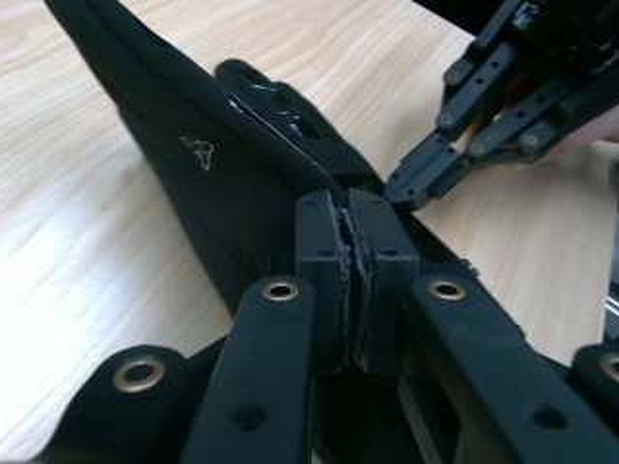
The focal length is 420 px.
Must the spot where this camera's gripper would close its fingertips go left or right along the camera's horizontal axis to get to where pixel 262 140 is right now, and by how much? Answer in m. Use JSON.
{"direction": "left", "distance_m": 0.023}

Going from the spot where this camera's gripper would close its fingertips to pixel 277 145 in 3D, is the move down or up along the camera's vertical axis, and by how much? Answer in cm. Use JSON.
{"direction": "up", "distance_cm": 2.5}

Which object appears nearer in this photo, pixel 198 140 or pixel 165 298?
pixel 198 140

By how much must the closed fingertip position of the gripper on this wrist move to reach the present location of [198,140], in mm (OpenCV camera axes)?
(-43, -29, 14)

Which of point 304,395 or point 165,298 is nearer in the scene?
point 304,395

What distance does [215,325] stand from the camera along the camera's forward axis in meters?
0.171

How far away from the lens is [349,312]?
0.302ft

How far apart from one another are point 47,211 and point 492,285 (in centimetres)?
21.7

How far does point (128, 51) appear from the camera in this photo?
11.8 centimetres

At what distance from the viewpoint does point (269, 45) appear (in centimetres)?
29.6

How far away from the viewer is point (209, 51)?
0.274 meters

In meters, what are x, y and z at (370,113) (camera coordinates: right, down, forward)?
(0.041, -0.080, 0.282)

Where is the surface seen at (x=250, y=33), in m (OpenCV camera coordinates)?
(-0.042, -0.141, 0.298)

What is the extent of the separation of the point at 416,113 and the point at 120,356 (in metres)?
0.275

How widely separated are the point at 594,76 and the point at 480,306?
16.1 centimetres

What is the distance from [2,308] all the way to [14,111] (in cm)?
10.8

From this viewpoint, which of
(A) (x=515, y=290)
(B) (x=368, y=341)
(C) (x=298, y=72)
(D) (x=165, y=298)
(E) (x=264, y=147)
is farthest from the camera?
(C) (x=298, y=72)

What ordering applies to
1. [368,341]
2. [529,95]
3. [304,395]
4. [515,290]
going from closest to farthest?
[304,395] → [368,341] → [529,95] → [515,290]

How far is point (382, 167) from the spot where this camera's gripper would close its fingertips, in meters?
0.151

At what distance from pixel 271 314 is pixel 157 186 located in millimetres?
152

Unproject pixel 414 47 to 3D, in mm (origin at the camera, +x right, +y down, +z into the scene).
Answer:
(88, -155, 351)

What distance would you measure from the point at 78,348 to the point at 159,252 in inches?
1.94

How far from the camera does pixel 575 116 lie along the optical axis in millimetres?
180

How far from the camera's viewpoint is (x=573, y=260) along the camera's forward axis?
0.821 ft

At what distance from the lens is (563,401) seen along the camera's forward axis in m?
0.051

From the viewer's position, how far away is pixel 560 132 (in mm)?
185
